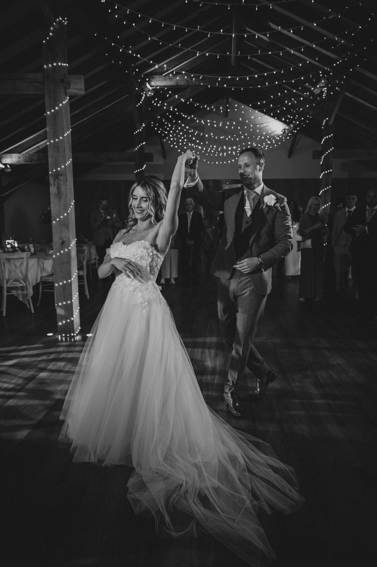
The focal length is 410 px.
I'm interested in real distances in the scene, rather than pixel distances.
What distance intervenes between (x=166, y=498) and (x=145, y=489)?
4.0 inches

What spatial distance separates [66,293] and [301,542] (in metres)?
3.27

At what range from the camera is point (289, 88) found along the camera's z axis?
971 cm

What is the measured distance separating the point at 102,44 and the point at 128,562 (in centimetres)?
677

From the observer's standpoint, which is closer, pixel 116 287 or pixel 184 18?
pixel 116 287

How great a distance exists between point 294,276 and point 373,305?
3362mm

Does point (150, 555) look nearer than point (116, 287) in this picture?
Yes

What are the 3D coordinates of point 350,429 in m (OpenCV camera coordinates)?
(0.93, 0.83, 2.37)

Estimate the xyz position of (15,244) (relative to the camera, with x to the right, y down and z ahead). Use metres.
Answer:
(-2.39, -0.54, 5.70)

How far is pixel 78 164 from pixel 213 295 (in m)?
8.13

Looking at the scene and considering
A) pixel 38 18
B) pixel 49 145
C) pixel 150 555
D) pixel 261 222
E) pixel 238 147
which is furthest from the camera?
pixel 238 147

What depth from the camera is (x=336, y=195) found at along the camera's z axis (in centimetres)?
1341

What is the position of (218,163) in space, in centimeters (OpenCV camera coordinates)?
(93, -377, 1296)

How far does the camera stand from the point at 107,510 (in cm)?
165

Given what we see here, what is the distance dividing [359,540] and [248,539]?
1.33ft

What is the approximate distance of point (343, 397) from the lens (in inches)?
111

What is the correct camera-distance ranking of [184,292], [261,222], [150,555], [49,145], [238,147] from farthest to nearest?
[238,147], [184,292], [49,145], [261,222], [150,555]

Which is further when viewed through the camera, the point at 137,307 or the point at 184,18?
the point at 184,18

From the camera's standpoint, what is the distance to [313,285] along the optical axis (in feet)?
19.1

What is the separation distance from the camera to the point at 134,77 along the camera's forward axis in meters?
7.65

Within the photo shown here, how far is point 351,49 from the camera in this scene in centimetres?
652

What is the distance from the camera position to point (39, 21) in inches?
197

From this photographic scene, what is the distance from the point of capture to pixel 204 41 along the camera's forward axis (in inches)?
330
